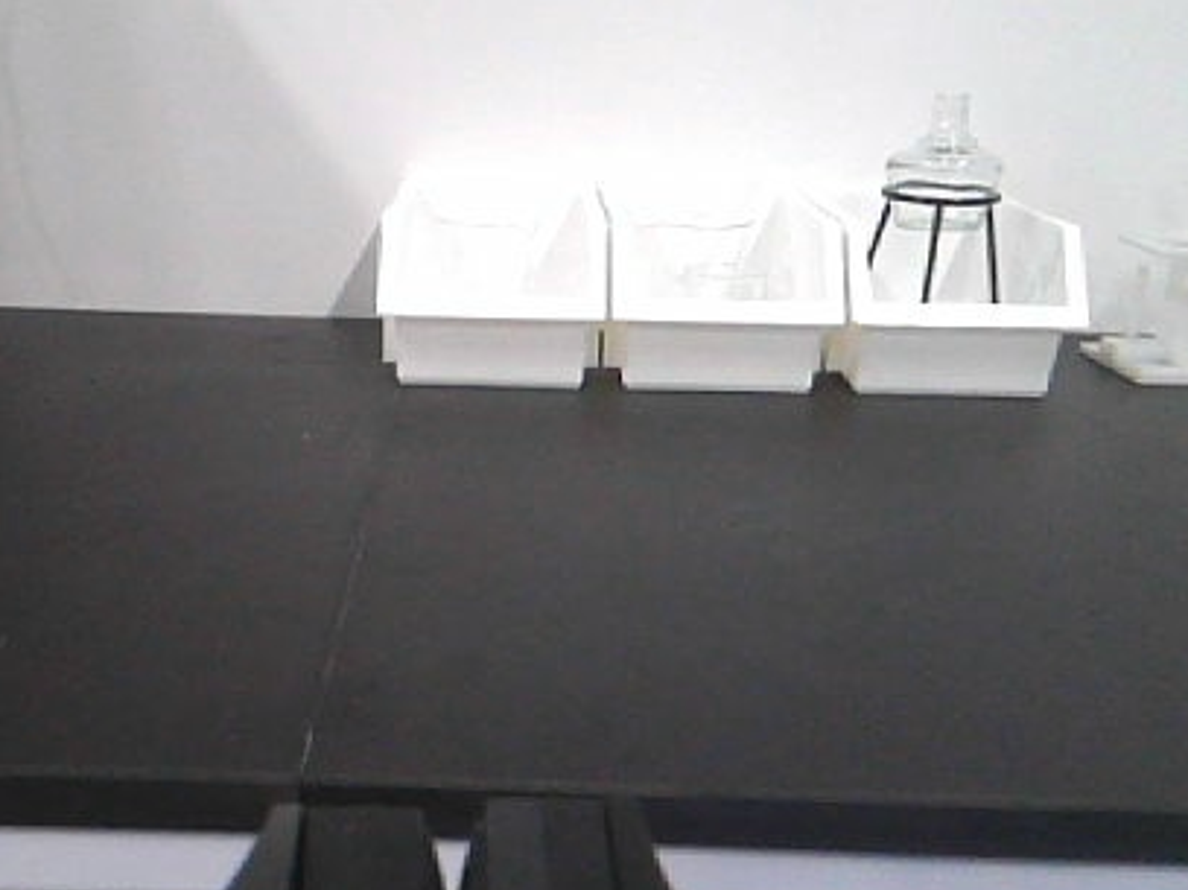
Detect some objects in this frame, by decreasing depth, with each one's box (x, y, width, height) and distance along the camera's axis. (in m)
white plastic bin: [377, 172, 230, 216], 1.088 m
white plastic bin: [601, 175, 245, 219], 1.051 m
clear glass bottle: [884, 93, 120, 138], 0.989 m
black metal tripod stand: [867, 181, 134, 122], 0.976 m
white plastic bin: [826, 196, 263, 201], 0.968 m

